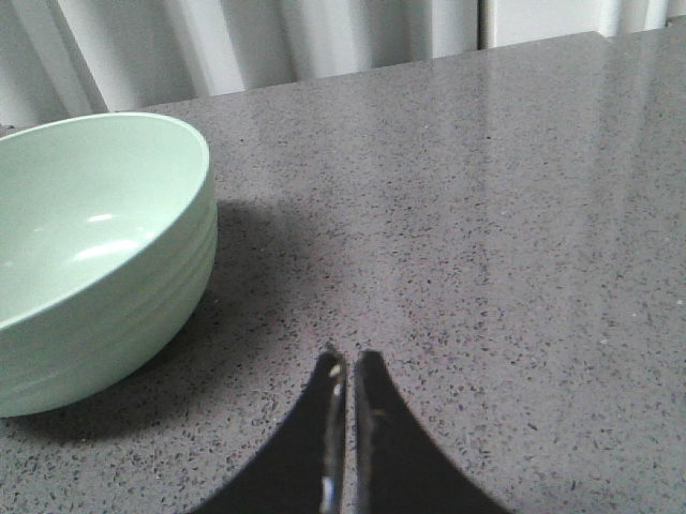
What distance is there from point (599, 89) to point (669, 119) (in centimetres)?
7.5

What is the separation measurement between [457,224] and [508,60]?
0.29 metres

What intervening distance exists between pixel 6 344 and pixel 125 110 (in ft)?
1.59

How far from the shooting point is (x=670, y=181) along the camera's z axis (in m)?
0.35

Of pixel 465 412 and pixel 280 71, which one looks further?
pixel 280 71

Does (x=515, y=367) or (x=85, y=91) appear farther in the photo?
(x=85, y=91)

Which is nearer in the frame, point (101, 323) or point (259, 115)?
point (101, 323)

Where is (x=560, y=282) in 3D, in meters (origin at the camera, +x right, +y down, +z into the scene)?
(0.118, 0.020, 0.293)

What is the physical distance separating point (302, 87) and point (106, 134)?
28.5 centimetres

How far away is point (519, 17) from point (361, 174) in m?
0.29

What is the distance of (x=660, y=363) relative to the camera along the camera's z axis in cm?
24.4

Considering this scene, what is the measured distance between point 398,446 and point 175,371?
0.768 ft

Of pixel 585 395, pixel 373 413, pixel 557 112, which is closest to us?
pixel 373 413

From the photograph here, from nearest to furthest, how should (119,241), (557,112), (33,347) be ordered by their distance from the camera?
(33,347), (119,241), (557,112)

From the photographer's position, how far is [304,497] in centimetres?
6.5

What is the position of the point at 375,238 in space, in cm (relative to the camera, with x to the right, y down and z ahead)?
(1.9, -0.5, 35.0)

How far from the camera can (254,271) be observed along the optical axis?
342 mm

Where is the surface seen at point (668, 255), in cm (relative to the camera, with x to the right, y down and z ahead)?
(18.0, 0.5, 29.7)

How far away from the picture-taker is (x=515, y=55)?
0.56 metres

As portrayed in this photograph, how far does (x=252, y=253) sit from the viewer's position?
1.173ft

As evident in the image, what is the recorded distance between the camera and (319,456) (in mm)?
75

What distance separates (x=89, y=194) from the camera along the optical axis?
13.90 inches

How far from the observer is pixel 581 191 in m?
0.35
